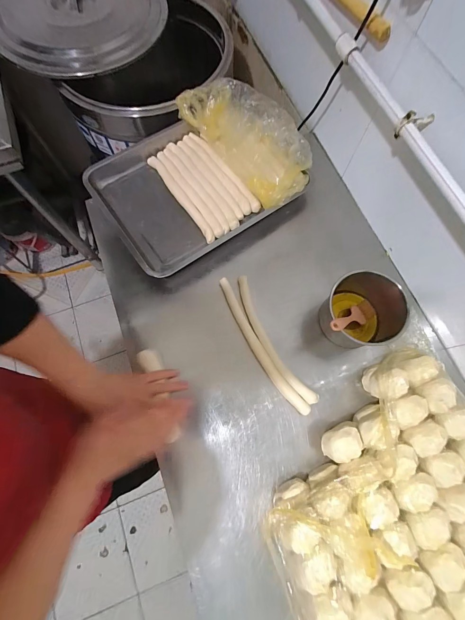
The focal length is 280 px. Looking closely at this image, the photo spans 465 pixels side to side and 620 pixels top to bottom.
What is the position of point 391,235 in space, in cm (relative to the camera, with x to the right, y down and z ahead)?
(34.2, -15.9, 59.9)

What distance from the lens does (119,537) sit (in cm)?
110.9

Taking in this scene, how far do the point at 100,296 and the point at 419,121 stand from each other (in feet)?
4.58

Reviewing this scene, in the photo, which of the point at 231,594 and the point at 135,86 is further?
the point at 135,86

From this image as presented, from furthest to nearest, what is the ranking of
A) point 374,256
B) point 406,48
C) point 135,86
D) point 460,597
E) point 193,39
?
point 135,86 > point 193,39 > point 374,256 > point 406,48 > point 460,597

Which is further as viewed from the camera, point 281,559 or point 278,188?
point 278,188

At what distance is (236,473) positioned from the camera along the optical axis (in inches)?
19.59

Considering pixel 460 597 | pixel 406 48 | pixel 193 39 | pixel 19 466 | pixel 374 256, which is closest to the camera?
pixel 460 597

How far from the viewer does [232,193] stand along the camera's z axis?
648 millimetres

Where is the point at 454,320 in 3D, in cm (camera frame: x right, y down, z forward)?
(41.4, 2.0, 52.1)

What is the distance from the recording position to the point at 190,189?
0.67 metres

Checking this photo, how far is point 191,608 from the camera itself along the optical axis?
3.440 feet

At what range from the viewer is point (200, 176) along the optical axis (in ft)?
2.21

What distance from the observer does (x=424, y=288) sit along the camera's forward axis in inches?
22.29

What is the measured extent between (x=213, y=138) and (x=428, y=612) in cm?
93.3

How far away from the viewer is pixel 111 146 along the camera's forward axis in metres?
0.81

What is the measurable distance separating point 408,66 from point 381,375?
1.608 feet

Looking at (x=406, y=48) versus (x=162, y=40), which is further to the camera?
(x=162, y=40)

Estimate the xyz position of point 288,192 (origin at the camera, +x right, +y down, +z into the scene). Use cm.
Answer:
(11.8, -24.7, 58.6)

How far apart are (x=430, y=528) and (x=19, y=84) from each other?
1750 mm

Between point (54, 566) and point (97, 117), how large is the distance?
35.44 inches

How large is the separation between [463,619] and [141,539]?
1.11 metres

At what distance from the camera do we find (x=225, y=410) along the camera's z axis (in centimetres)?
53.4
